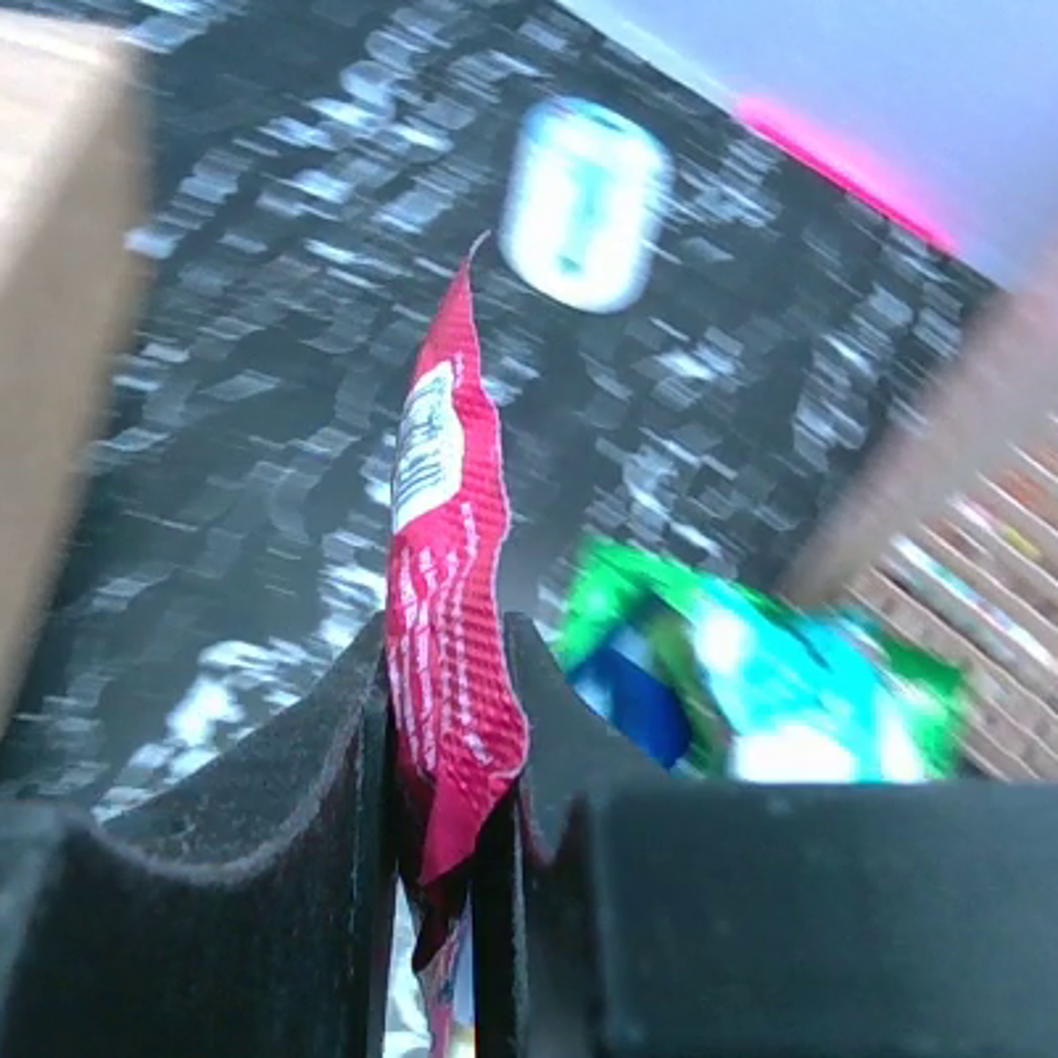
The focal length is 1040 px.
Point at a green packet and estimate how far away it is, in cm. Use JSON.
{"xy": [792, 695], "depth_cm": 39.7}
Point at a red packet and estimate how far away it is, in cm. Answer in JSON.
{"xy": [463, 740], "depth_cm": 9.7}
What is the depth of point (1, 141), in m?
0.322
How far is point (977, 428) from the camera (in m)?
0.378
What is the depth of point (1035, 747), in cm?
46.8
